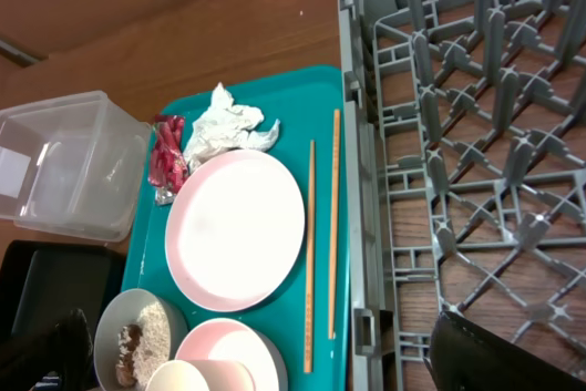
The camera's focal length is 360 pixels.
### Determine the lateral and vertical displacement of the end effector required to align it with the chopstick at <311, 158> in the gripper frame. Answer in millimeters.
Right: 57 millimeters and down: 55 millimeters.

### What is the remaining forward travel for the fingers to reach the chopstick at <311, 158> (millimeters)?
310 millimeters.

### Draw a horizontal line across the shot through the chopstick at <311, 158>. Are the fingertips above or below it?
Below.

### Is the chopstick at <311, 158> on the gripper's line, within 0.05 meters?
Nope.

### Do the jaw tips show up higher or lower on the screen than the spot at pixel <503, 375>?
Higher.

